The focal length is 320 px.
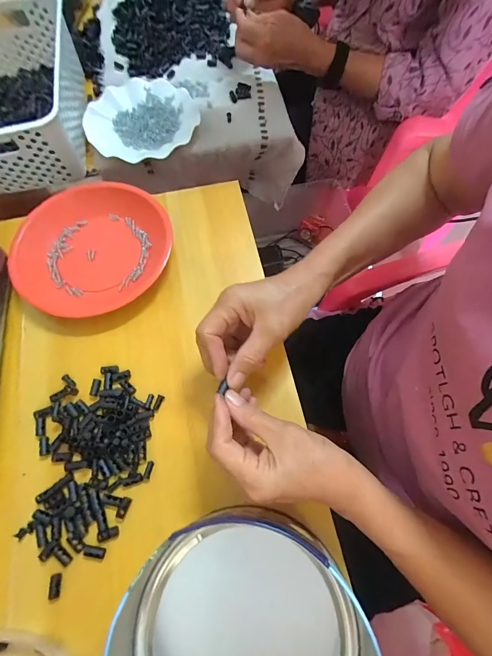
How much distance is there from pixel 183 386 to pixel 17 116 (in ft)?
1.780

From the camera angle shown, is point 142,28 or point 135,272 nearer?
point 135,272

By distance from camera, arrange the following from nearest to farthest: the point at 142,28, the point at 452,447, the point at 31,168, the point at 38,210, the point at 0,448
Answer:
the point at 452,447, the point at 0,448, the point at 38,210, the point at 31,168, the point at 142,28

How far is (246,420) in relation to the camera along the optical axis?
266mm

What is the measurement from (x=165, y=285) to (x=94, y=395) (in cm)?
15.1

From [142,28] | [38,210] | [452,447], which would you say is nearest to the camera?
[452,447]

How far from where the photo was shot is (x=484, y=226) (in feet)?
0.633

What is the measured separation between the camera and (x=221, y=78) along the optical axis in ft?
1.904

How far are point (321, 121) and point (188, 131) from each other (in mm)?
273

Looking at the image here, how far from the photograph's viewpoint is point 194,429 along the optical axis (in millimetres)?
341

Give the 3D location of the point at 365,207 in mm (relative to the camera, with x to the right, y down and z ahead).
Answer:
(128, -129, 337)

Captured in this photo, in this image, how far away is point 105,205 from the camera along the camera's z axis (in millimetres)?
434

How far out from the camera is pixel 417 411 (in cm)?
27.9

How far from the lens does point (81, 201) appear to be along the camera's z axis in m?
0.429

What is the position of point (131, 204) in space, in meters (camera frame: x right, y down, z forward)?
(-0.155, -0.168, 0.428)

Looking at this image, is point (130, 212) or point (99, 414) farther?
point (130, 212)

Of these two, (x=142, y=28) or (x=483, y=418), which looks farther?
(x=142, y=28)

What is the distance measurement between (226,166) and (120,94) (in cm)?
22.6

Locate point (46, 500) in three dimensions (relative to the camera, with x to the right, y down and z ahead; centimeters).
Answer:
(-19.4, 16.8, 30.7)

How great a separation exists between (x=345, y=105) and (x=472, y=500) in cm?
67.6

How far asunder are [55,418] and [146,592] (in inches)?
7.41

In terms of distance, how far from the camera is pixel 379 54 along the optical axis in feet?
1.735

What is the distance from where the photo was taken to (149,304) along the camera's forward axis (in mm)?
383
